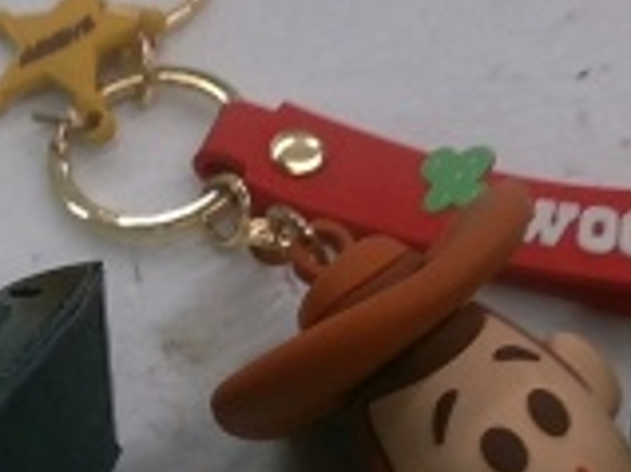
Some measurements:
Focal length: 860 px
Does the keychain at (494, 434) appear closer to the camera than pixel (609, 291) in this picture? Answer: Yes
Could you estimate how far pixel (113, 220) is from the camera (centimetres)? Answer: Approx. 12.1 centimetres
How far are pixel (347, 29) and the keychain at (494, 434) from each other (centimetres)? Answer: Approx. 8.2 centimetres
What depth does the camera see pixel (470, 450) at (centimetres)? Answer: Approx. 8.5 centimetres
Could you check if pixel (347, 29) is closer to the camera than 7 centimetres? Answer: No
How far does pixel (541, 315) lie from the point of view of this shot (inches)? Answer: Approx. 4.6 inches
